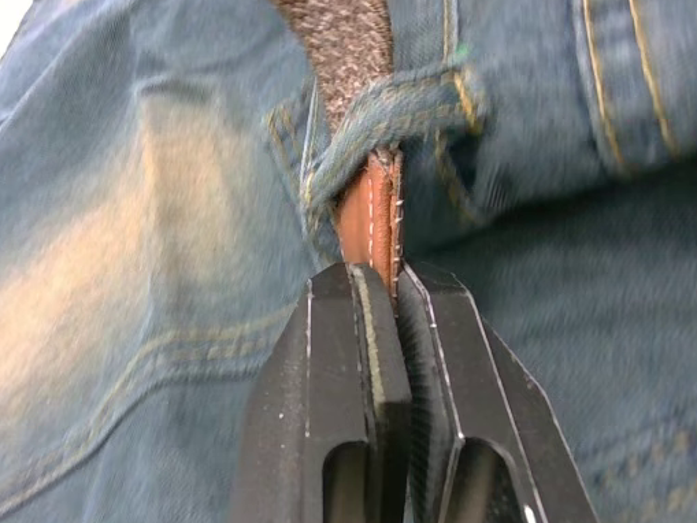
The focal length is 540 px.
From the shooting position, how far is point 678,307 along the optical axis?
0.101m

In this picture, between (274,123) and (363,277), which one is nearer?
(363,277)

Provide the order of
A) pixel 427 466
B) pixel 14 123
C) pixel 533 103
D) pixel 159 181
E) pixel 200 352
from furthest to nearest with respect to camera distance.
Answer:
pixel 14 123 > pixel 159 181 > pixel 200 352 > pixel 533 103 > pixel 427 466

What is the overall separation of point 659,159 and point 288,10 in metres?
0.083

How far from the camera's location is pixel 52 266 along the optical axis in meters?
0.223

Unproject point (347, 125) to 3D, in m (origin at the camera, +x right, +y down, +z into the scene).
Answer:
(0.000, -0.027, 0.107)

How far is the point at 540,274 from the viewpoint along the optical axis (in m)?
0.110

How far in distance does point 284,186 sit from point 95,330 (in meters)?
0.085

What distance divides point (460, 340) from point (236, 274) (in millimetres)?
103

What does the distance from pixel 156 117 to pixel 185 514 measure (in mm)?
156

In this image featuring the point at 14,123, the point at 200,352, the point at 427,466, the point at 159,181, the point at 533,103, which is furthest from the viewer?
the point at 14,123

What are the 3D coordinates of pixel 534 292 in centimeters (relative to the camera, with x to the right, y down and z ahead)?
(3.8, 0.6, 10.9)

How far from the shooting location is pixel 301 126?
175 mm

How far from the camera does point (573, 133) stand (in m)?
0.091

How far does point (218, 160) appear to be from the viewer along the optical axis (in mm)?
193

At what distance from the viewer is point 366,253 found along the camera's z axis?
97 millimetres

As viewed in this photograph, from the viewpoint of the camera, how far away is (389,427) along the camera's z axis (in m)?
0.064

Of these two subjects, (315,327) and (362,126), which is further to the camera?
(362,126)

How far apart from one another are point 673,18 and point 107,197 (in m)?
0.204

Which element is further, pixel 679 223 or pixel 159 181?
pixel 159 181

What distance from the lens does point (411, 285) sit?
0.284 ft

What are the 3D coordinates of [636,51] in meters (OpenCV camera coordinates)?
(0.046, -0.034, 0.086)

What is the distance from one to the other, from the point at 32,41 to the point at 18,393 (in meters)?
0.249
